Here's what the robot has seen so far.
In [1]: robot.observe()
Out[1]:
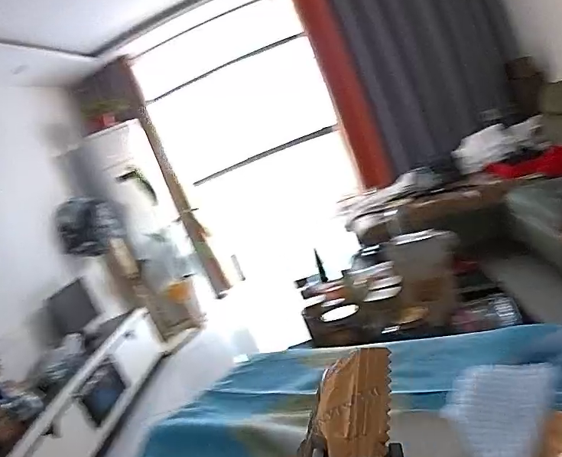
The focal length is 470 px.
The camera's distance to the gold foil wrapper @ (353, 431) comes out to 0.1 m.
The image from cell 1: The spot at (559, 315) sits 1.6 m from the camera.
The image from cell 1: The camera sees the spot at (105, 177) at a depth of 3.5 m.
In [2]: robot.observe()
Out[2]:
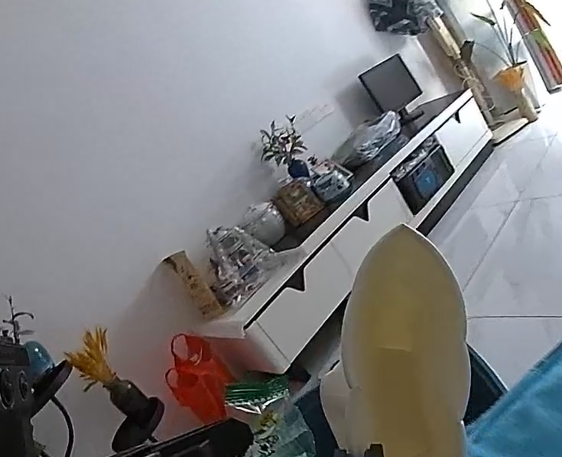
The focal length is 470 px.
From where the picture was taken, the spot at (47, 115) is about 1.7 m away.
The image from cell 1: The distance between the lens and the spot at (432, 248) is 1.2 m.
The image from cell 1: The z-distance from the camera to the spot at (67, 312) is 2.8 m.
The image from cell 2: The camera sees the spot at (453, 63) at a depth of 3.0 m.
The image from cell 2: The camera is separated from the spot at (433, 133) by 2.4 m.
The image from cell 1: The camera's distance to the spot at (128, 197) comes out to 3.6 m.
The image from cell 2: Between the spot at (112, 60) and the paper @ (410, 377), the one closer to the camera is the paper @ (410, 377).
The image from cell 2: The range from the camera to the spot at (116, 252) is 1.8 m.
